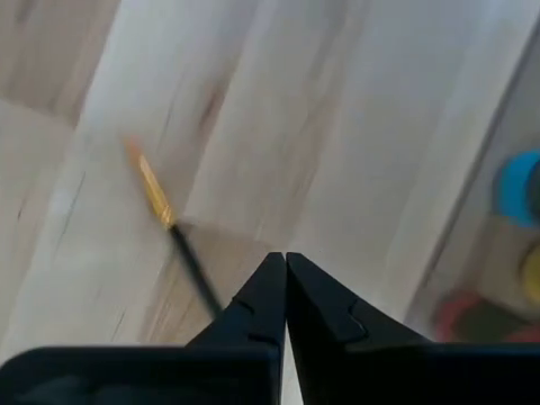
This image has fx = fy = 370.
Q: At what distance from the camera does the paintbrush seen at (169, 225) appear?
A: 13.3 cm
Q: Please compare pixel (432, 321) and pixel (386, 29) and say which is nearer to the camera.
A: pixel (386, 29)
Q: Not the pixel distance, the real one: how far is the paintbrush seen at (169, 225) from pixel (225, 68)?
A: 6.1 cm
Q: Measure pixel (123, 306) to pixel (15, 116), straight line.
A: 7.5 cm
